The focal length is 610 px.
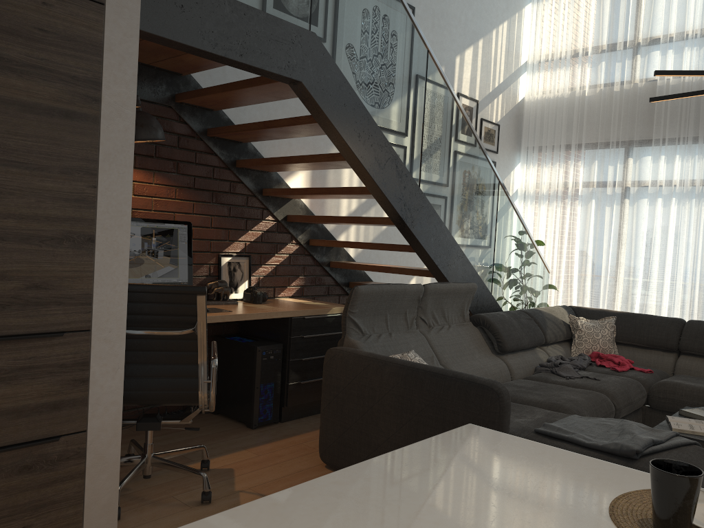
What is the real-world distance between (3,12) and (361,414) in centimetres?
224

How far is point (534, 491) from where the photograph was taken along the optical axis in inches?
37.7

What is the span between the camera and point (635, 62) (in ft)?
21.5

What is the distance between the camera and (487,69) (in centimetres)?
672

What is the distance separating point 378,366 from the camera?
118 inches

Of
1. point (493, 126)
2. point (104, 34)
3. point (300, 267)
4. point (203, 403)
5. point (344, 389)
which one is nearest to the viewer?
point (104, 34)

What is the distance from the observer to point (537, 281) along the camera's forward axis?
5374 millimetres

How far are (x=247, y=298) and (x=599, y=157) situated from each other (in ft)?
14.5

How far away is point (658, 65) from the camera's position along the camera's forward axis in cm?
644

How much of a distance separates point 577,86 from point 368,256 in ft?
11.0

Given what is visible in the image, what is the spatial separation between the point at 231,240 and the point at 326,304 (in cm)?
82

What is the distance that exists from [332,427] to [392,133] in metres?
1.76

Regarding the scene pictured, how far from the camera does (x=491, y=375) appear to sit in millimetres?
3868

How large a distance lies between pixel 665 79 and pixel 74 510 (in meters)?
6.48

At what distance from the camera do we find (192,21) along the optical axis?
258 cm

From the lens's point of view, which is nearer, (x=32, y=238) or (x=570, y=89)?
(x=32, y=238)

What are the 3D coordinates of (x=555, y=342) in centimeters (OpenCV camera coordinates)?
(158, 61, 474)

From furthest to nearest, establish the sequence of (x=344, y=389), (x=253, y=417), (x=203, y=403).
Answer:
(x=253, y=417)
(x=344, y=389)
(x=203, y=403)

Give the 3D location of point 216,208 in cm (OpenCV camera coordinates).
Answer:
(-93, -38, 418)

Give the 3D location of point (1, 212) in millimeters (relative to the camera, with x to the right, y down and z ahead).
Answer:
(-1115, -165, 1936)

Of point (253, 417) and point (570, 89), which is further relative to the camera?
point (570, 89)

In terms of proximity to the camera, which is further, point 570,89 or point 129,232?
point 570,89

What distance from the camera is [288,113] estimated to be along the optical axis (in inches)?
181
